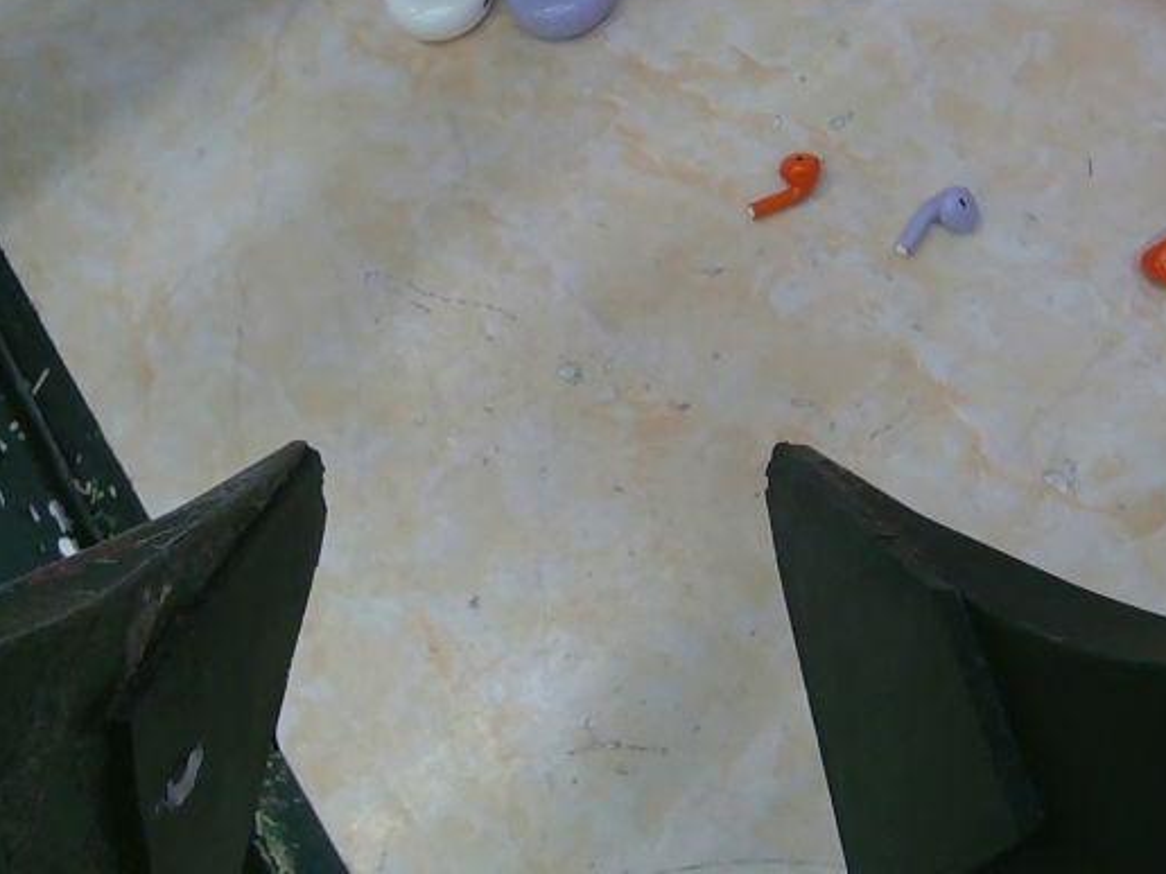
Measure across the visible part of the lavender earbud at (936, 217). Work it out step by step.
Actual size ~ 2.6 cm
Endpoints: (905, 229), (975, 204)
Apparent size = sqrt((975 - 905)**2 + (229 - 204)**2) = 74 px
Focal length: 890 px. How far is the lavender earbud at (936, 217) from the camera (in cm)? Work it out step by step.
Distance = focal length * actual size / apparent size = 890 * 2.6 / 74 = 31.3 cm
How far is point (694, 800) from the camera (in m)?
0.28
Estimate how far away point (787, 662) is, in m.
0.29
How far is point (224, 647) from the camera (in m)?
0.10
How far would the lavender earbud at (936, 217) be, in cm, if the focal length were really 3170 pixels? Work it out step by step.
Distance = focal length * actual size / apparent size = 3170 * 2.6 / 74 = 111.4 cm
